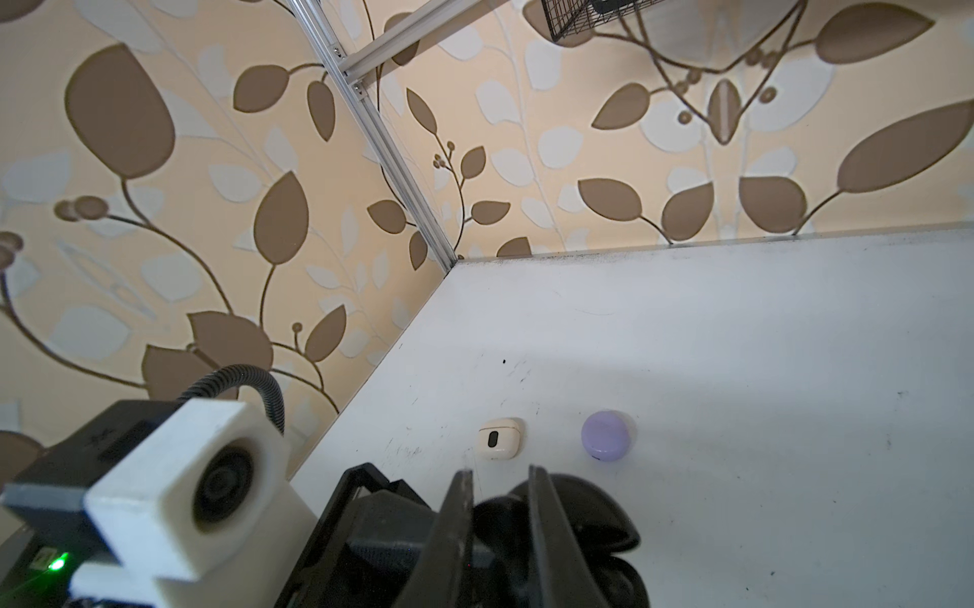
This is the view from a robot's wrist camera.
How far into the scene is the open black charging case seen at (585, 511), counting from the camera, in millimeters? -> About 101 millimeters
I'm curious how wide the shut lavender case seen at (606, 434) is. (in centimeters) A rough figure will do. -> About 5 centimeters
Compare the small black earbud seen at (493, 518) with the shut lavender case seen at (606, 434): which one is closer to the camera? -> The small black earbud
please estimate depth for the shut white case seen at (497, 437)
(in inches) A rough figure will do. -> About 16 inches
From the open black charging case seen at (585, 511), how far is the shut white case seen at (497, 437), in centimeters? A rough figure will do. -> About 32 centimeters
